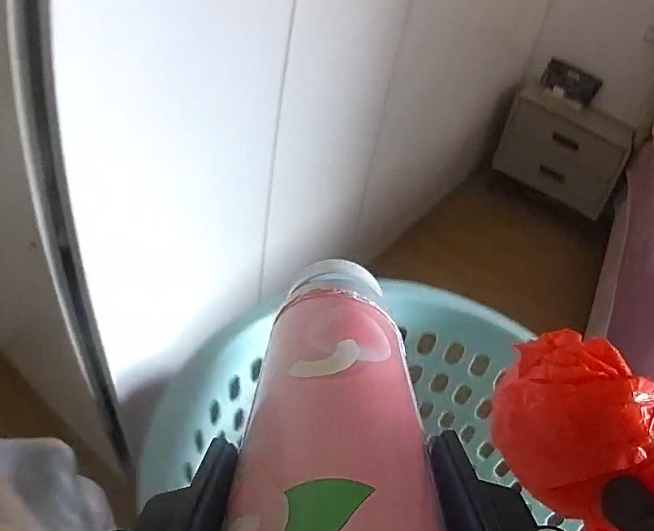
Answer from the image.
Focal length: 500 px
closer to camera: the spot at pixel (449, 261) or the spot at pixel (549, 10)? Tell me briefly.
The spot at pixel (449, 261), by the look of it.
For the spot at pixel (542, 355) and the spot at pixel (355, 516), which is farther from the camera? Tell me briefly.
The spot at pixel (542, 355), I'd say.
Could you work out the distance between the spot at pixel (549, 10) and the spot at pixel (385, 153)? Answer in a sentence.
I get 1.327 metres.
